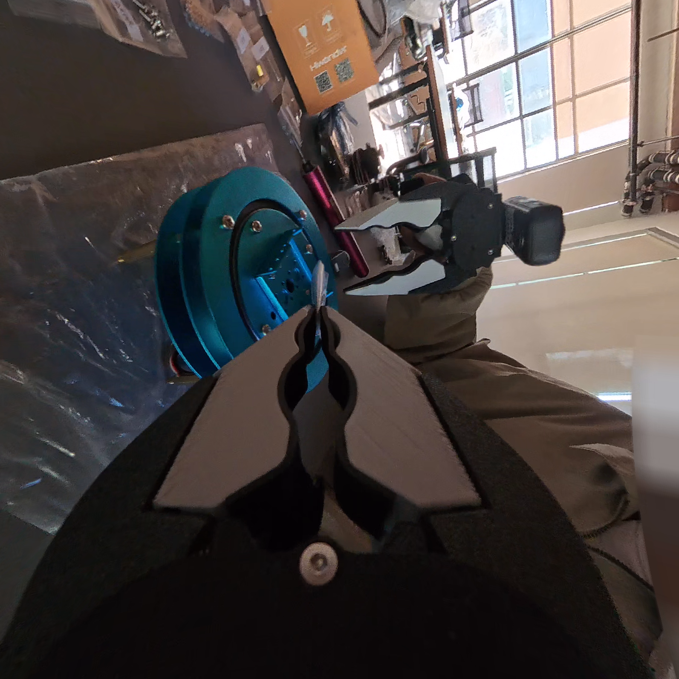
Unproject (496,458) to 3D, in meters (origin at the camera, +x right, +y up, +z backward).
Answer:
(0.033, -0.025, -0.074)

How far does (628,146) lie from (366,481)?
689.1 cm

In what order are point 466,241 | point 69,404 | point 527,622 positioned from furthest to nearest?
1. point 466,241
2. point 69,404
3. point 527,622

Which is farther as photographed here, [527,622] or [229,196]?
[229,196]

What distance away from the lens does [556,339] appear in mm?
3027

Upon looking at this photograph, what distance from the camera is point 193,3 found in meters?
0.248

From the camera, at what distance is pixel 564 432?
429 mm

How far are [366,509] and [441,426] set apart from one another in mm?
25

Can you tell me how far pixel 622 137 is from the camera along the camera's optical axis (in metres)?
5.007

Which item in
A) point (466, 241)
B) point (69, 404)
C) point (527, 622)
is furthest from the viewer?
point (466, 241)

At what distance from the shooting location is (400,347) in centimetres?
53.7

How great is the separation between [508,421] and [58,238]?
490 mm

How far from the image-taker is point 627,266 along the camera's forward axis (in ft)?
12.779

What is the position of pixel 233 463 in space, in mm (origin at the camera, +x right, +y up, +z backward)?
(-22, -26, -70)

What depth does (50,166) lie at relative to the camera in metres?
0.152

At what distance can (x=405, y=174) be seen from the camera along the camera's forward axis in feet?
7.033

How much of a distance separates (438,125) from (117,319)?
7.775 ft

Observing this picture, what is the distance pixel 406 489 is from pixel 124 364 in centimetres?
16.4

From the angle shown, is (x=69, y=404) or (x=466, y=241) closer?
(x=69, y=404)

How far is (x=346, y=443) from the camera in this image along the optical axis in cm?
7.6

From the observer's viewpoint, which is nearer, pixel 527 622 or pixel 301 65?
pixel 527 622

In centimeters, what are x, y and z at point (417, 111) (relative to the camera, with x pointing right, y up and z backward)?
(102.6, 303.1, -467.4)

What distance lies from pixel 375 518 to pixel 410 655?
0.096ft
